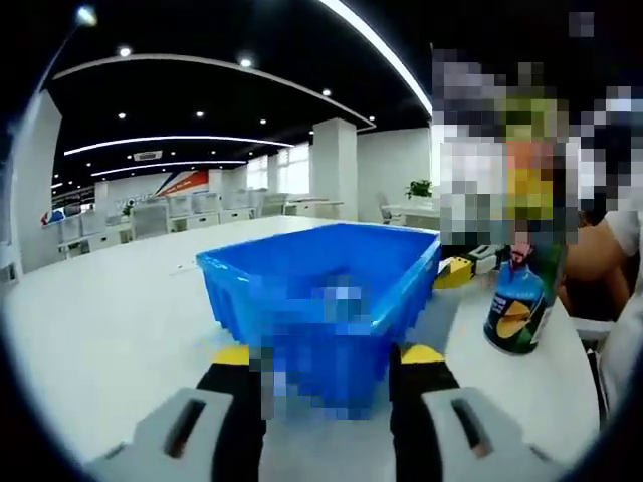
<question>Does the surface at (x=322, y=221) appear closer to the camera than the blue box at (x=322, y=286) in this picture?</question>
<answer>no</answer>
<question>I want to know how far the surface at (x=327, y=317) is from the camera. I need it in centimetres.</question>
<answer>7.7</answer>
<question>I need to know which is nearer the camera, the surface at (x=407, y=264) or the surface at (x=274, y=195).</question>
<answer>surface at (x=407, y=264)</answer>
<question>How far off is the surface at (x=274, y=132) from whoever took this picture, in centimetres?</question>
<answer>486.4</answer>
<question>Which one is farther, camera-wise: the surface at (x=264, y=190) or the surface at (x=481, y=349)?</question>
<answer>surface at (x=264, y=190)</answer>
